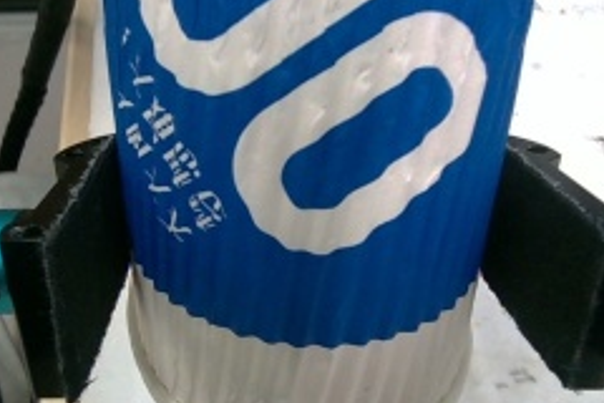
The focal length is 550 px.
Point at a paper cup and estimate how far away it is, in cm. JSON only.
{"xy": [318, 18], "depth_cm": 6.5}
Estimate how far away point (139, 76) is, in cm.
7.7
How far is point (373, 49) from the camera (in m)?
0.067
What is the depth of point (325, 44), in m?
0.067
